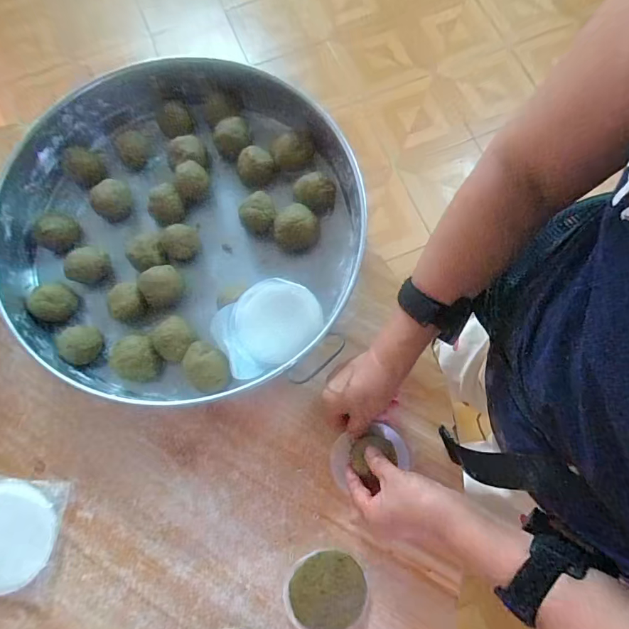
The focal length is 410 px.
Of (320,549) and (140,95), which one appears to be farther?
(140,95)

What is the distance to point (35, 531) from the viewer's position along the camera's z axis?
439 mm

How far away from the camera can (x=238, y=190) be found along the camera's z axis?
55.8cm

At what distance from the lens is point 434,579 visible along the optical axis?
42.8cm

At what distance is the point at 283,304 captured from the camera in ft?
1.521

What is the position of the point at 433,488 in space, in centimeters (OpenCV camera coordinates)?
(10.5, 15.5, 35.7)

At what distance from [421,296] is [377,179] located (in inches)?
49.69

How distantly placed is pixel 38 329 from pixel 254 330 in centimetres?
25.5

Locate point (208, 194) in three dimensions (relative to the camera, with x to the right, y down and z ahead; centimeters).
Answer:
(-14.0, -15.8, 54.8)

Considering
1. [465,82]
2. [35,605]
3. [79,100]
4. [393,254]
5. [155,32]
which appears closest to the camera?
[35,605]

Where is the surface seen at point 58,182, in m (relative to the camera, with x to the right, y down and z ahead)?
(-0.341, -0.175, 0.553)

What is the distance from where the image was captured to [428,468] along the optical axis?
0.457m

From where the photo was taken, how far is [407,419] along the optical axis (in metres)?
0.475

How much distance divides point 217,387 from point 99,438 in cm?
15.5

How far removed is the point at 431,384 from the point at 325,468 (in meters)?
0.159

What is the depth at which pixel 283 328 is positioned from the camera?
0.463 meters

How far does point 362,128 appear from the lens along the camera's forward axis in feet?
5.242

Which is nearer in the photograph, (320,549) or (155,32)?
(320,549)

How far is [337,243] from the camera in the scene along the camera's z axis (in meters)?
0.541

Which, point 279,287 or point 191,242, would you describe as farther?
point 191,242

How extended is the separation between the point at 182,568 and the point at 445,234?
0.439m

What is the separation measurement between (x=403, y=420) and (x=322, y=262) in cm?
22.2

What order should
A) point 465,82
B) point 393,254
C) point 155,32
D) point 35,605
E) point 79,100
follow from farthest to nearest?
point 155,32, point 465,82, point 393,254, point 79,100, point 35,605
